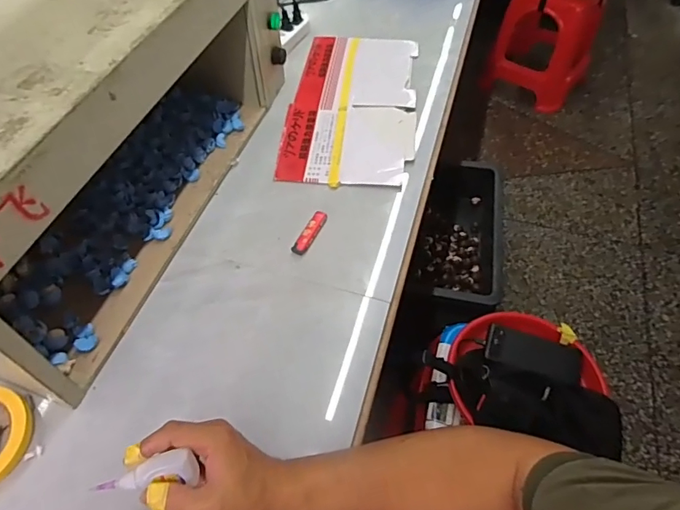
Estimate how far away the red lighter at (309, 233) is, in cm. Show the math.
Endpoints: (324, 212), (295, 255)
Physical size ≈ 7.5 cm
Size in the image = √((324 − 295)² + (255 − 212)²) = 52 px
Focal length ≈ 470 px
Distance = focal length × physical size / size in the image = 470 × 7.5 / 52 = 67.8 cm
